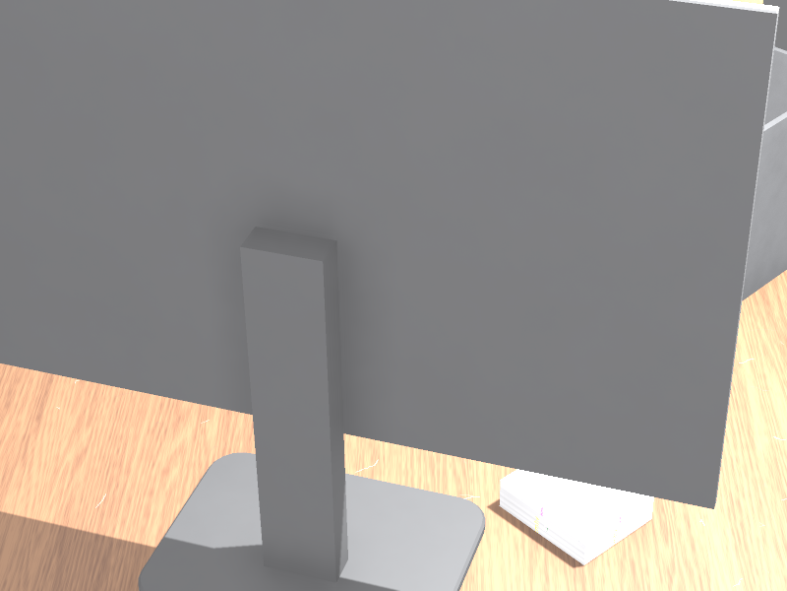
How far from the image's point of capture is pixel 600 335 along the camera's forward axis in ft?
3.366

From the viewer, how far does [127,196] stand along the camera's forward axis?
42.78 inches

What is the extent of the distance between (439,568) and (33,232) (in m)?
0.367

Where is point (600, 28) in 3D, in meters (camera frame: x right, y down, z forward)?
(0.113, -0.145, 0.915)

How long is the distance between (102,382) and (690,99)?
484 mm

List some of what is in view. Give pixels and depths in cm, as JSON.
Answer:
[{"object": "box", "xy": [574, 511], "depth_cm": 121.5}]

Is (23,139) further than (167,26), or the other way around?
(23,139)

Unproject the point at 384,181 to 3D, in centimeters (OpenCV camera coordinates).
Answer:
(-0.6, -6.9, 101.6)

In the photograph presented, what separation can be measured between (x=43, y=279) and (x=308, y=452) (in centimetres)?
21.8

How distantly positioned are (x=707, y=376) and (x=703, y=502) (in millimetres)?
99

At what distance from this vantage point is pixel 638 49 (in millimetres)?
914

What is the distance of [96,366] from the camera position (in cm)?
118.0

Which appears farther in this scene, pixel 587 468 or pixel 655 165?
pixel 587 468

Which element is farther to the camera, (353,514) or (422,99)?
(353,514)

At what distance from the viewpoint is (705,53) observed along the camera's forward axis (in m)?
0.903

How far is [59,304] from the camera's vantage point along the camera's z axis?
3.802ft

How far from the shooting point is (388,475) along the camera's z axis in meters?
1.293

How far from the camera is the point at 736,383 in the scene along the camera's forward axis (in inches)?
54.46
